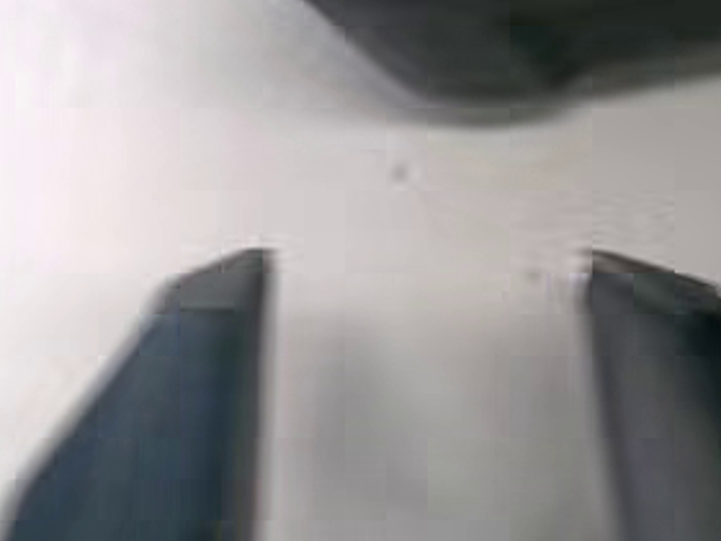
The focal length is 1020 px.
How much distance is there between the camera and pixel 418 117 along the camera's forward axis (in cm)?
13.9

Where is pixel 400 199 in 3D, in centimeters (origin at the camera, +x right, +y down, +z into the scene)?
(0.5, -0.9, 13.3)

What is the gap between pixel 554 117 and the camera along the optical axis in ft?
0.421

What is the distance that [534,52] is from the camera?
119 mm

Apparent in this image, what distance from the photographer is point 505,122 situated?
132 millimetres

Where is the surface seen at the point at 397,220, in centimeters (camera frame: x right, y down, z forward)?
(0.5, -0.7, 13.2)

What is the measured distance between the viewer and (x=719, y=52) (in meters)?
0.120

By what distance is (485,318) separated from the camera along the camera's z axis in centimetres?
11.7

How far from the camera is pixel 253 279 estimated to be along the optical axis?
0.100 meters

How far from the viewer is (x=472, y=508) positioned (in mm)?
101

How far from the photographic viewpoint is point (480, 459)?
0.104 meters

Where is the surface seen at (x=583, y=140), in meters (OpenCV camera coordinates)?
(0.027, -0.016, 0.124)
